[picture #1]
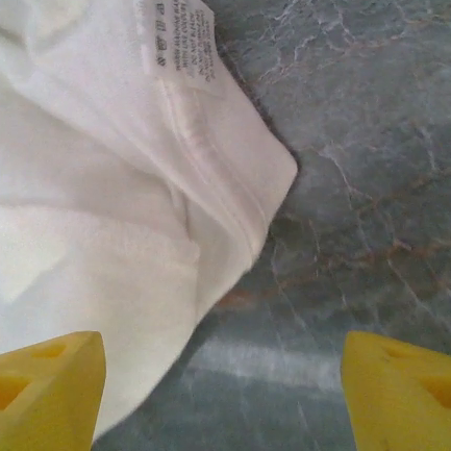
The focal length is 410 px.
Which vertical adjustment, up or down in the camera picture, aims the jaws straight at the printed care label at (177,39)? Up
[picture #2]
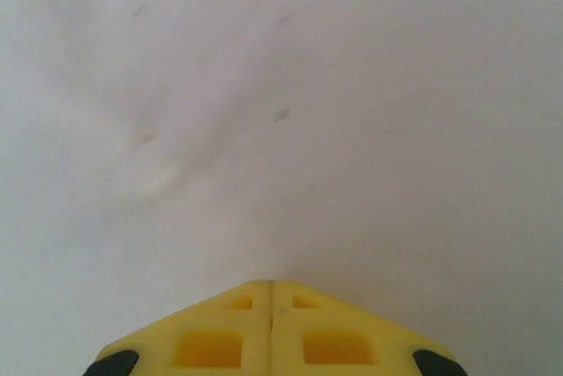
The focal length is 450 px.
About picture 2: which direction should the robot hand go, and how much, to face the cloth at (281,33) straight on 0.1 cm to the right and 4.7 cm up
